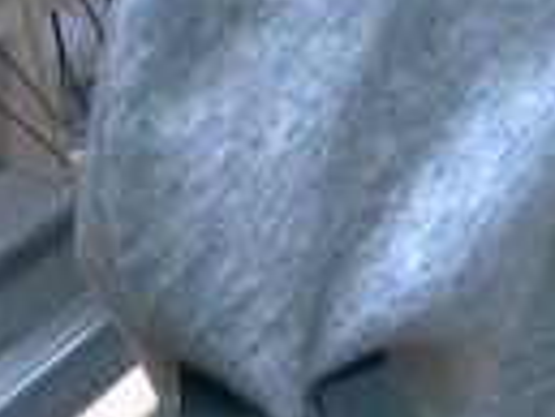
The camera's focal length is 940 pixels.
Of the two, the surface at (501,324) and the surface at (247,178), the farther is the surface at (501,324).
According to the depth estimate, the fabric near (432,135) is 4.3 in from the camera.
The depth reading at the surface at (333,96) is 3.8 in.
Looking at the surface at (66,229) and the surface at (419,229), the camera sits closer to the surface at (419,229).
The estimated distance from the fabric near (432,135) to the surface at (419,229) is 0.4 in.
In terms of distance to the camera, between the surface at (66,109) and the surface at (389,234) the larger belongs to the surface at (66,109).
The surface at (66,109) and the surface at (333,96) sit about 69.3 in from each other.
